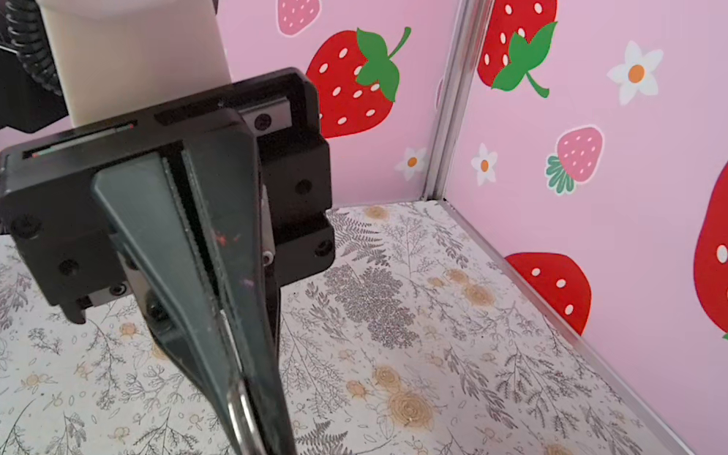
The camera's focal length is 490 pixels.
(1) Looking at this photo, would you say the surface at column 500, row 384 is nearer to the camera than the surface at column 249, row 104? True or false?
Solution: False
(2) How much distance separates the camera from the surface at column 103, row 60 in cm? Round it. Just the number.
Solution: 13
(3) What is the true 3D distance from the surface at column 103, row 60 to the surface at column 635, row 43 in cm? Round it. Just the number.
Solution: 61
